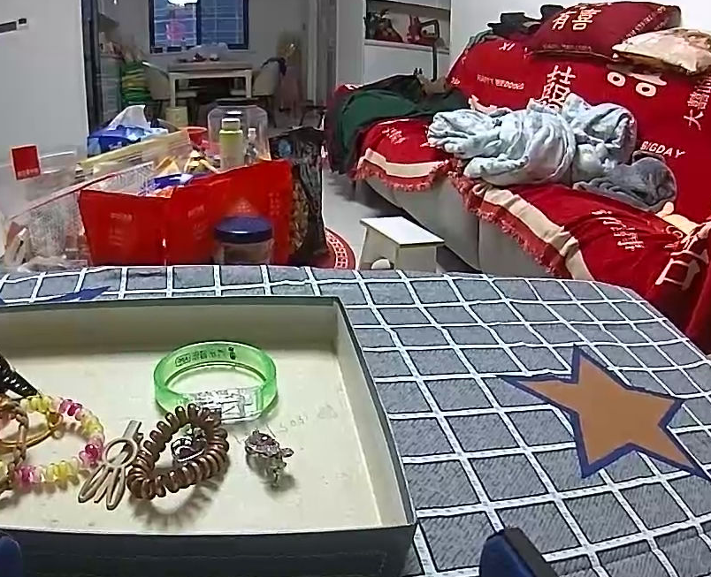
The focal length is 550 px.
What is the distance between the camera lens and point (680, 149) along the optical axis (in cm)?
148.7

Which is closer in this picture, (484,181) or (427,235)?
(484,181)

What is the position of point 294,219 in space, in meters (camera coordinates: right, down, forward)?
(-0.107, -0.126, 0.982)

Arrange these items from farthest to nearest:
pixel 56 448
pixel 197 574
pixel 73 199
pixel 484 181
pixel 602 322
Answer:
pixel 484 181
pixel 73 199
pixel 602 322
pixel 56 448
pixel 197 574

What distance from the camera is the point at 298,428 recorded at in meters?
0.29

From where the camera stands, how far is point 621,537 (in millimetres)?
238

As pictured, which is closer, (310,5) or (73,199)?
(73,199)

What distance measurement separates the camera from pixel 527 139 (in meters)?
1.50

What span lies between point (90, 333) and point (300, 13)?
607.2cm

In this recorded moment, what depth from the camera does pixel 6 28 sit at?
11.751ft

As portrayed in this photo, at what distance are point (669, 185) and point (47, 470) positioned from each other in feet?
5.65

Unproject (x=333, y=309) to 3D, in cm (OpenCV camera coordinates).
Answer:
(-1.5, 1.5, 37.8)

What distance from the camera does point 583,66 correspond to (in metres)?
1.96

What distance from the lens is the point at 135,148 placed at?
3.407ft

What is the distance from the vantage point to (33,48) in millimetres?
3759

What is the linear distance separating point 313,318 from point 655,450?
253 mm

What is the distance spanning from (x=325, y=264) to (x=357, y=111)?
190.8cm
